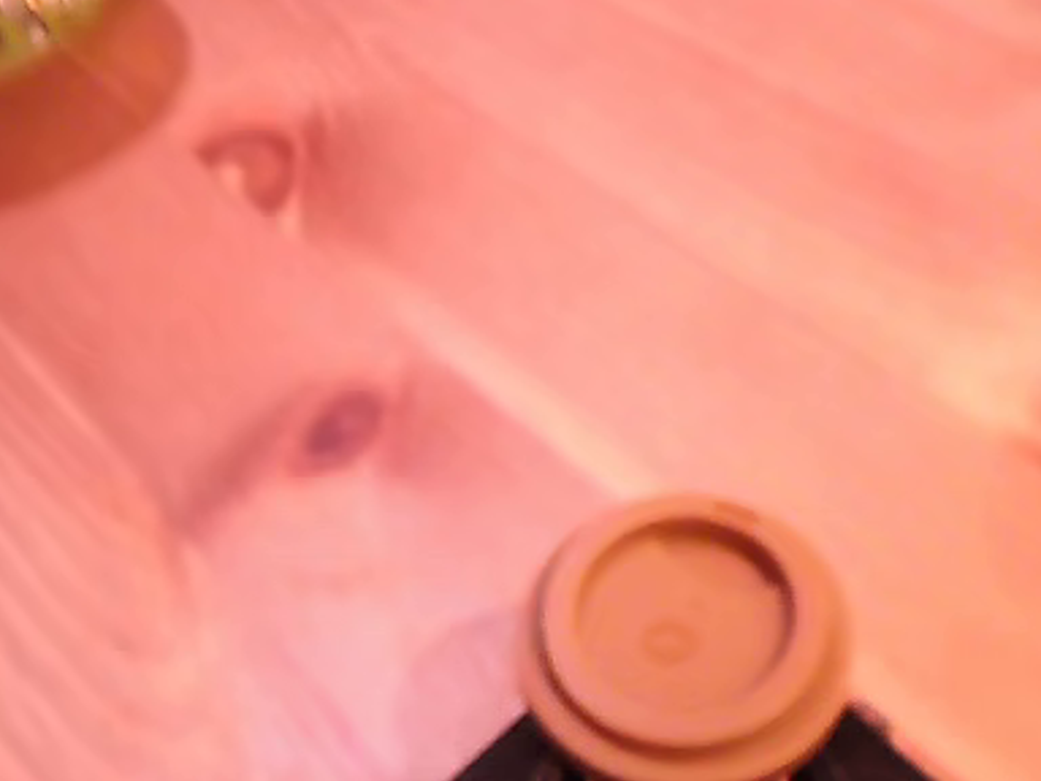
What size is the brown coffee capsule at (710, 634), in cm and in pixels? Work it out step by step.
Real size ≈ 2.7 cm
Edges: (565, 751), (813, 553)
Size in pixels = √((813 − 565)² + (751 − 553)²) = 317 px
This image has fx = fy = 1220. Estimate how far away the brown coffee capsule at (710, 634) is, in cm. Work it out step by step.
Depth = focal length × real size ÷ size in pixels = 1220 × 2.7 ÷ 317 = 10.4 cm
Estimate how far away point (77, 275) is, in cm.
20.3
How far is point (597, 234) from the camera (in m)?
0.203
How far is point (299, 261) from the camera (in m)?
0.202
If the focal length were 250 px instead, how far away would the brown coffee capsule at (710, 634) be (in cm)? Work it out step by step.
Depth = focal length × real size ÷ size in pixels = 250 × 2.7 ÷ 317 = 2.1 cm
